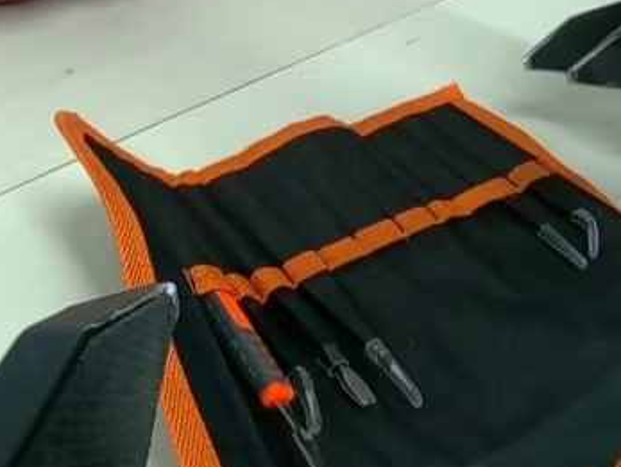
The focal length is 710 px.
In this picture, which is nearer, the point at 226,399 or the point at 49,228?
the point at 226,399

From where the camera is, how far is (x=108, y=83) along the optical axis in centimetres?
33.4

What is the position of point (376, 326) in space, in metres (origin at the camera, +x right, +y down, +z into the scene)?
(0.021, 0.030, 0.225)

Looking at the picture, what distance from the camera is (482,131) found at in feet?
1.021

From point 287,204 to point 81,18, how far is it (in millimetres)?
189

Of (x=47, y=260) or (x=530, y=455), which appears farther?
(x=47, y=260)

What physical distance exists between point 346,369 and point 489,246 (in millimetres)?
81

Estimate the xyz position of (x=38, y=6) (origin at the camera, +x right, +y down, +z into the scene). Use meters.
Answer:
(-0.145, -0.122, 0.387)

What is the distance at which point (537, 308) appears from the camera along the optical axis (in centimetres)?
23.8

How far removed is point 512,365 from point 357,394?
0.052 m

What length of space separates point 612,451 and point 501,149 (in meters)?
0.147

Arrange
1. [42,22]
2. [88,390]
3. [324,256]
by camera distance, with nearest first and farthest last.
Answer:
[88,390] → [324,256] → [42,22]

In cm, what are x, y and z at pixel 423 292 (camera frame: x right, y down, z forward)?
(3.8, 2.0, 23.8)

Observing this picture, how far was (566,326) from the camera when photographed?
0.232 meters

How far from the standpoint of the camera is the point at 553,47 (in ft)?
1.025

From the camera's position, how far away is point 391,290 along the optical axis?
9.34 inches

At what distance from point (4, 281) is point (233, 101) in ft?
0.439

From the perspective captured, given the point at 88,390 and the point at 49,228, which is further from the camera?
the point at 49,228

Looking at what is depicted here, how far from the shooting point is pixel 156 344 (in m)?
0.096

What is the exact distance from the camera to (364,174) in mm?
280

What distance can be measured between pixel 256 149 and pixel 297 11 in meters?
0.148

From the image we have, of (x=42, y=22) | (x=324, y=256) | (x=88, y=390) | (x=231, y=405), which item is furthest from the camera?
(x=42, y=22)

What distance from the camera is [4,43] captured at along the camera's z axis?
354mm
